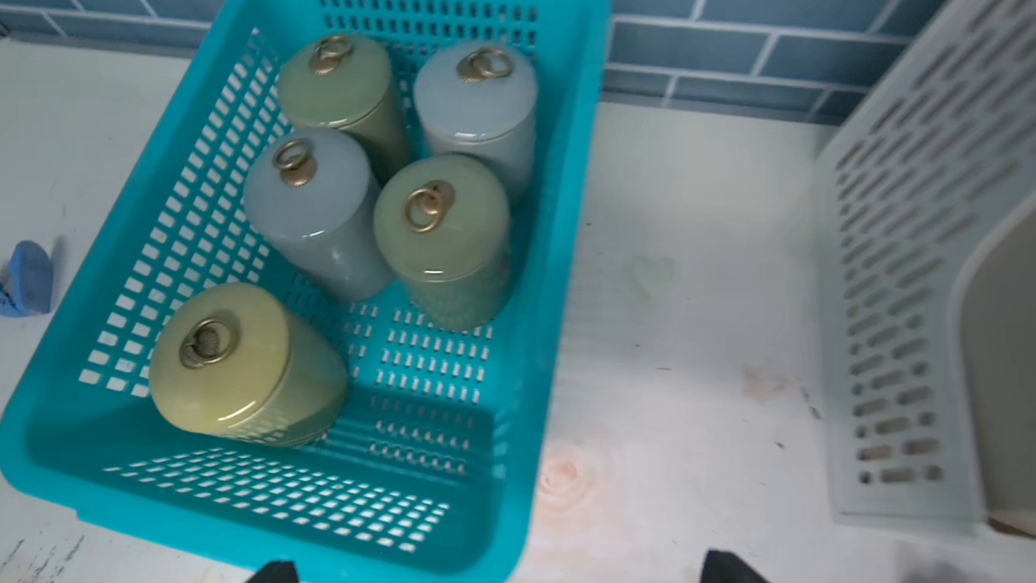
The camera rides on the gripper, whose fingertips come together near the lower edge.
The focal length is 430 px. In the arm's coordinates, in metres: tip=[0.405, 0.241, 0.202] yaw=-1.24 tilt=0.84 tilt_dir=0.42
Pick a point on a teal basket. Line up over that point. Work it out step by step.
Teal basket: pixel (396, 508)
Spot straight below the gripper: (507, 542)
Gap right in the image ≈ -0.067 m
Gap up in the image ≈ 0.011 m
Image right, in the arm's axes = (cos(yaw), sin(yaw)) = (cos(-1.24), sin(-1.24)) = (0.325, -0.946)
Image up, in the arm's axes = (-sin(yaw), cos(yaw)) = (0.946, 0.325)
Move = gap right × image right + gap up × image up = -0.067 × (0.325, -0.946) + 0.011 × (0.946, 0.325) = (-0.011, 0.067) m
Goal = tip + move = (0.405, 0.241) + (-0.011, 0.067) = (0.394, 0.308) m
Length of the move = √((-0.011)² + 0.067²) = 0.068 m
Lined up already (within 0.02 m)? 0.068 ≥ 0.02, so no
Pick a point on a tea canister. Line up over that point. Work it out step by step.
Tea canister: pixel (249, 378)
Spot straight below the gripper: (507, 542)
Gap right in the image ≈ -0.134 m
Gap up in the image ≈ 0.069 m
Image right, in the arm's axes = (cos(yaw), sin(yaw)) = (cos(-1.24), sin(-1.24)) = (0.325, -0.946)
Image up, in the arm's axes = (-sin(yaw), cos(yaw)) = (0.946, 0.325)
Move = gap right × image right + gap up × image up = -0.134 × (0.325, -0.946) + 0.069 × (0.946, 0.325) = (0.022, 0.149) m
Goal = tip + move = (0.405, 0.241) + (0.022, 0.149) = (0.427, 0.390) m
Length of the move = √(0.022² + 0.149²) = 0.151 m
Lined up already (within 0.02 m)? 0.151 ≥ 0.02, so no
